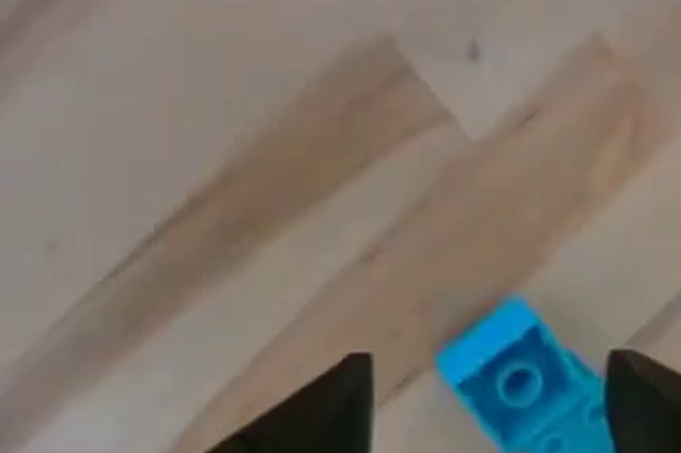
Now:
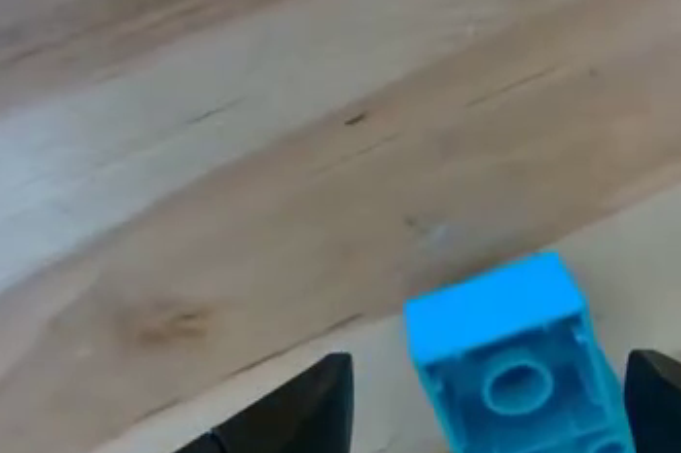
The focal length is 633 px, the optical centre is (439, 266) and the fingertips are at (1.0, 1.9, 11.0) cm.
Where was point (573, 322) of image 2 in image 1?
[536, 331]
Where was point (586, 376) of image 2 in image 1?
[560, 363]
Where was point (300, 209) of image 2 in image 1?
[355, 318]
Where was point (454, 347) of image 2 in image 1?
[472, 368]
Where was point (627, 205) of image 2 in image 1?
[552, 252]
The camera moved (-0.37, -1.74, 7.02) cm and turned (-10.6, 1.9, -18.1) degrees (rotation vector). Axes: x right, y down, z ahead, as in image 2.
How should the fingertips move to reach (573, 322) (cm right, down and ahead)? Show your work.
Match in image 1: (536, 331)
Lens distortion: small
Without the rotation = (536, 331) rotated by (10.6, -1.9, 18.1) degrees = (508, 239)
Shift in y = 239 - 322 = -83 px
Pixels from centre = 239 - 266 = -27 px
Depth = (focal length × move down - pixels from centre × move ahead) / shift = (633 × (-1.74) - (-27) × 7.02) / (-83) = (-1101.42 - (-189.54)) / (-83) = -911.88 / (-83) = 11.0 cm
Right of the camera = (x - centre x) × depth / focal length = (573 - 439) × 11.0 / 633 = 2.3 cm
Down from the camera = (y - centre y) × depth / focal length = (322 - 266) × 11.0 / 633 = 1.0 cm
Offset = (right, down, depth) - fingertips = (2.3, 1.0, 11.0) - (1.0, 1.9, 11.0) = (1.3, -0.9, 0.0) cm
Would closing now pinch that exact spot? yes
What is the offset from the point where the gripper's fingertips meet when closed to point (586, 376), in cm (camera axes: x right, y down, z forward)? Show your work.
Match in image 1: (560, 363)
Lens distortion: small
Without the rotation = (560, 363) rotated by (10.6, -1.9, 18.1) degrees = (520, 276)
Shift in y = 276 - 376 = -100 px
Pixels from centre = 276 - 266 = 10 px
Depth = (focal length × move down - pixels from centre × move ahead) / shift = (633 × (-1.74) - 10 × 7.02) / (-100) = (-1101.42 - 70.2) / (-100) = -1171.62 / (-100) = 11.7 cm
Right of the camera = (x - centre x) × depth / focal length = (586 - 439) × 11.7 / 633 = 2.7 cm
Down from the camera = (y - centre y) × depth / focal length = (376 - 266) × 11.7 / 633 = 2.0 cm
Offset = (right, down, depth) - fingertips = (2.7, 2.0, 11.7) - (1.0, 1.9, 11.0) = (1.7, 0.1, 0.7) cm
Would closing now pinch that exact spot? maybe
